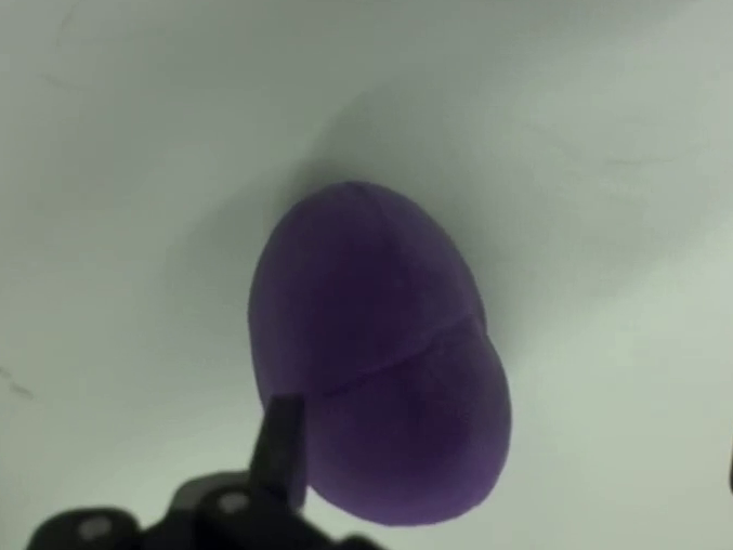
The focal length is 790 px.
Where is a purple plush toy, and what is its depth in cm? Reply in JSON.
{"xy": [382, 356], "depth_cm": 17.6}
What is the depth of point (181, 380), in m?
0.251
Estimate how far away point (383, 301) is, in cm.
17.8
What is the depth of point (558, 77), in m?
0.211
